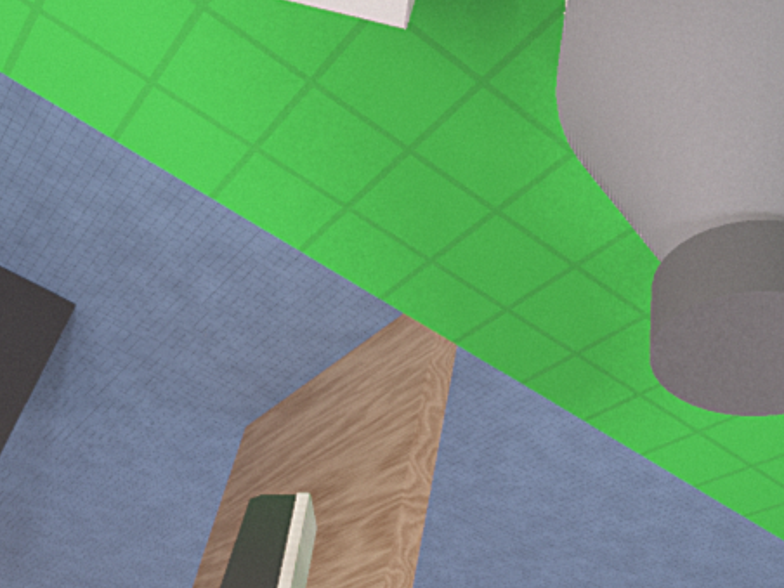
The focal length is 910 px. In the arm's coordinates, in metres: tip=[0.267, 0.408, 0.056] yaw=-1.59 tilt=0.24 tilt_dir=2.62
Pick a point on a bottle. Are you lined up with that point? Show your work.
Bottle: pixel (750, 137)
Where the gripper would land: (590, 105)
Error right in the image ≈ 0.023 m
Error up in the image ≈ 0.036 m (as if seen from straight overhead; perspective puts the point's pixel below the landing spot)
Image right, in the arm's axes = (cos(yaw), sin(yaw)) = (cos(-1.59), sin(-1.59)) = (-0.019, -1.000)
Image up, in the arm's axes = (-sin(yaw), cos(yaw)) = (1.000, -0.019)
Move = error right × image right + error up × image up = 0.023 × (-0.019, -1.000) + 0.036 × (1.000, -0.019) = (0.036, -0.024) m
Target = tip + move = (0.267, 0.408) + (0.036, -0.024) = (0.303, 0.384) m
Distance to move = √(0.036² + (-0.024)²) = 0.043 m
Lined up (within 0.02 m)? 0.043 ≥ 0.02, so no
